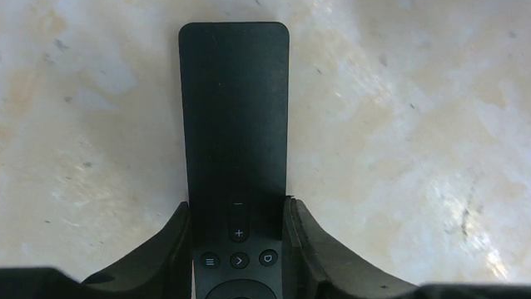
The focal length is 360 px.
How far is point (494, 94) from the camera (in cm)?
15.3
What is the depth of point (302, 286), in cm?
9.5
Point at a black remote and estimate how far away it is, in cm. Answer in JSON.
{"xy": [232, 52], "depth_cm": 12.4}
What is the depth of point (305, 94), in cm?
14.4
